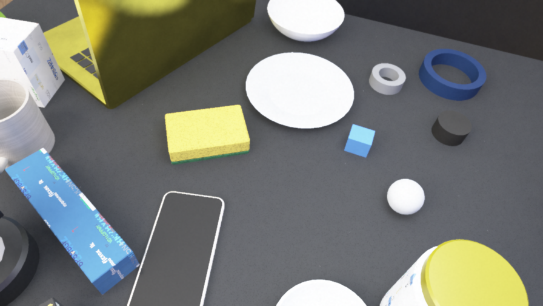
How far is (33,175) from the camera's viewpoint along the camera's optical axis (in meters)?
0.435

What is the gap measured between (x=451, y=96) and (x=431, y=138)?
0.097 m

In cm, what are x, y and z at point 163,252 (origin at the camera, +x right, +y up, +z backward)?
(-11.7, -10.8, -42.1)

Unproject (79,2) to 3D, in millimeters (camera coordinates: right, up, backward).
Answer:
(-199, 156, -402)

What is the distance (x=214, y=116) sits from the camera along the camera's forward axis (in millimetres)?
519

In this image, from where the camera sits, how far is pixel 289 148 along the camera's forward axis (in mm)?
532

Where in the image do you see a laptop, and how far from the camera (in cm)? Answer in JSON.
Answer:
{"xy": [139, 41], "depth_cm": 50.8}

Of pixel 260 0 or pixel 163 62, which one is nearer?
pixel 163 62

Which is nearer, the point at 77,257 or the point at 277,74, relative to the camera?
the point at 77,257

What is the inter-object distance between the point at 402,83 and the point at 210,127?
1.013 ft

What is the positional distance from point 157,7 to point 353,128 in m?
0.301

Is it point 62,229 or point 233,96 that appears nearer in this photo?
point 62,229

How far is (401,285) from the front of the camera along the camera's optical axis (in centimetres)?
34.8

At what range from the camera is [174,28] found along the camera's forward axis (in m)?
0.546

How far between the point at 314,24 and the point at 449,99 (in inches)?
10.55

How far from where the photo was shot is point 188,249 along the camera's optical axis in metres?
0.425

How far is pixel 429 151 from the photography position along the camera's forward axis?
546 mm

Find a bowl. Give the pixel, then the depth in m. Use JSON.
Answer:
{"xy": [306, 18], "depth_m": 0.716}

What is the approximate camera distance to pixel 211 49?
0.649 metres
